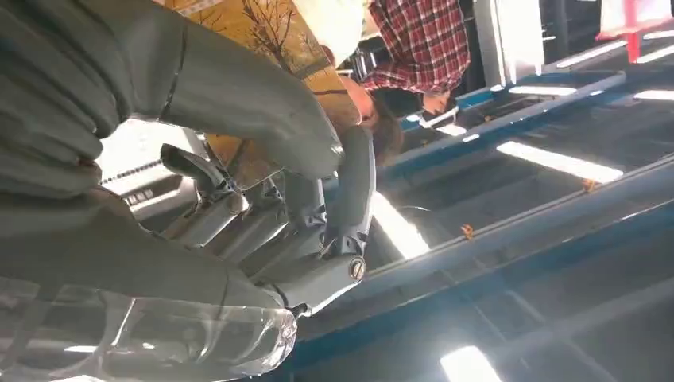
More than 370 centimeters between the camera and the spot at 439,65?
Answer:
No
